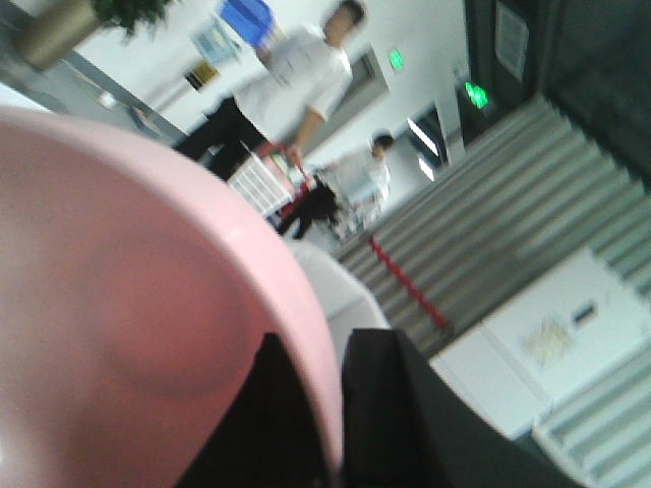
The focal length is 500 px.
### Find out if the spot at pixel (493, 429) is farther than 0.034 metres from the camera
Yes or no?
yes

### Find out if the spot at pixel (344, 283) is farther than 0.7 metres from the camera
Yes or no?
yes

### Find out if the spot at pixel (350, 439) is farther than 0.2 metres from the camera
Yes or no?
no

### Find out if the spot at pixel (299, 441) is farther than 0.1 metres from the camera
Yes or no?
no

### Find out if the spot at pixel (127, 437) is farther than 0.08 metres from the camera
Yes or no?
yes

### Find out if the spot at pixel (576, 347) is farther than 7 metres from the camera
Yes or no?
no

